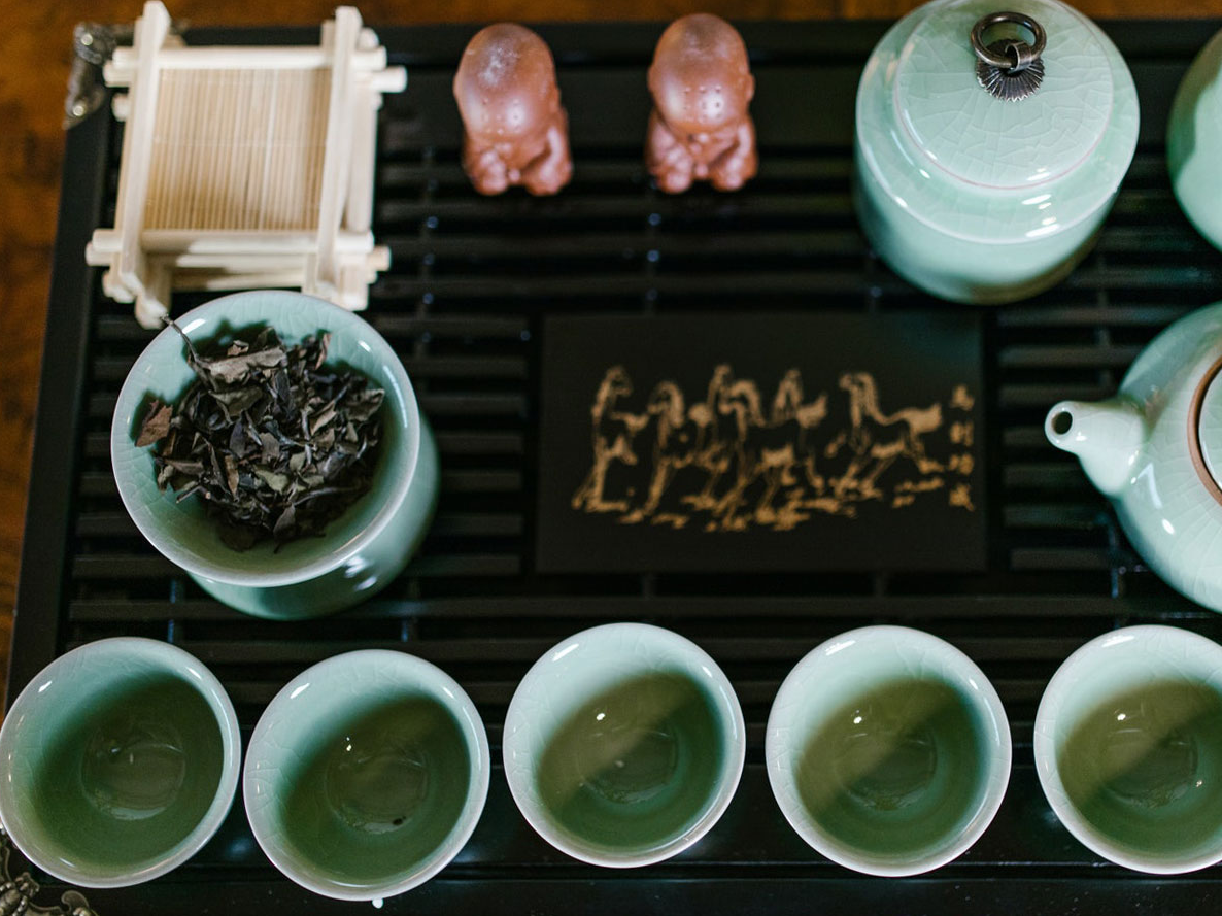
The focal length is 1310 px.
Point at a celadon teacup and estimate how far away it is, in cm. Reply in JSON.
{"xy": [301, 561], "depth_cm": 35.2}
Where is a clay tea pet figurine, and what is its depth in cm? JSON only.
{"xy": [701, 106], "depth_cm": 38.4}
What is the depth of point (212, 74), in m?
0.417
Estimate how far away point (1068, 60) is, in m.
0.359
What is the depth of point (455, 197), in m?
0.427
